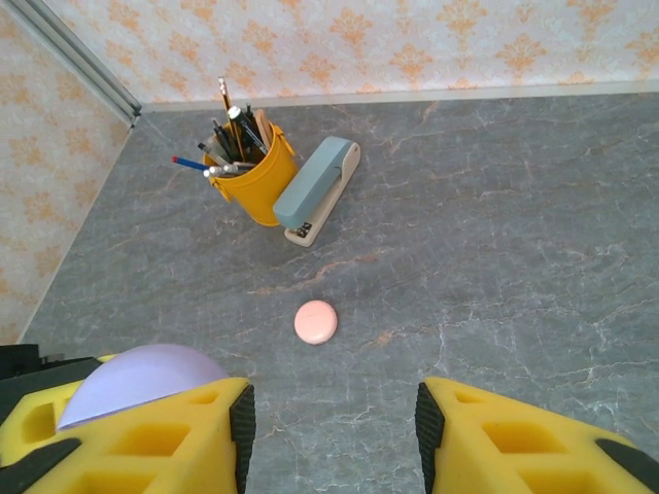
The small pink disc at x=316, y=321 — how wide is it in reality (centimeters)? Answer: 4.8
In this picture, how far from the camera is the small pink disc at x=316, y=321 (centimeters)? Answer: 44.9
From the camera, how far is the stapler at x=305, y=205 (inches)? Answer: 19.0
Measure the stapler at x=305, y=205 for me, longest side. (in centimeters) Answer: 14.6
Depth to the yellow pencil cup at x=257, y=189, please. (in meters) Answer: 0.479
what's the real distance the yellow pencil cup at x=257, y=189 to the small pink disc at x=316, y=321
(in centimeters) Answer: 16.9
